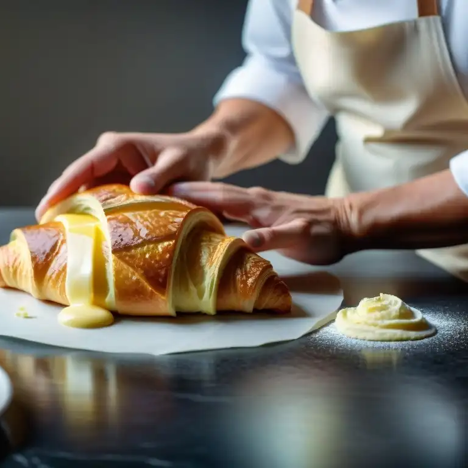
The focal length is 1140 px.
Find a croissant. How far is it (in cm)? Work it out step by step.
Location: (144, 259)
Edge pixels: (2, 247), (286, 287)
Span in the image = √((286 − 2)² + (287 − 247)²) = 287 px
Physical span ≈ 22.7 cm
Distance = focal length × physical span / span in the image = 1140 × 22.7 / 287 = 90.2 cm
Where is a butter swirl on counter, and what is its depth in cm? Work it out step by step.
Location: (383, 320)
Edge pixels: (336, 317), (434, 328)
Span in the image = √((434 − 336)² + (328 − 317)²) = 99 px
Physical span ≈ 7.4 cm
Distance = focal length × physical span / span in the image = 1140 × 7.4 / 99 = 85.2 cm
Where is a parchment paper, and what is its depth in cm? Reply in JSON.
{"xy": [129, 333], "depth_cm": 85.3}
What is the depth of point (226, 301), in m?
0.892
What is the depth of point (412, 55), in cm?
107.8
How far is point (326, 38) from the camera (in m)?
1.119
